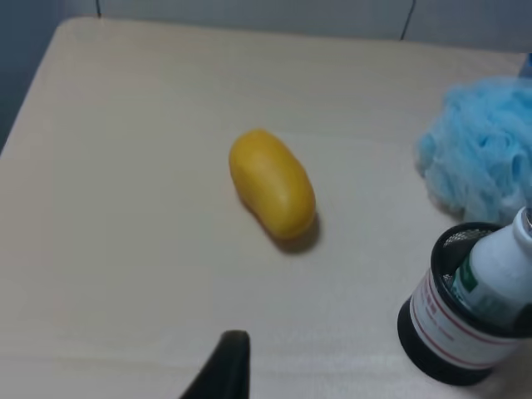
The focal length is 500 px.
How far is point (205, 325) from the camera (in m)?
0.395
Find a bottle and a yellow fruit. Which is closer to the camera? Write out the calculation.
Bottle: at (497, 274), depth ≈ 31.7 cm
Yellow fruit: at (273, 184), depth ≈ 42.5 cm
Comparison: 31.7 < 42.5
Closer: bottle
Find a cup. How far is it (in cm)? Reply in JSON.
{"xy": [462, 321], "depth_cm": 32.5}
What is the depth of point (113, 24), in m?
0.621
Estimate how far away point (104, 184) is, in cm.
47.1
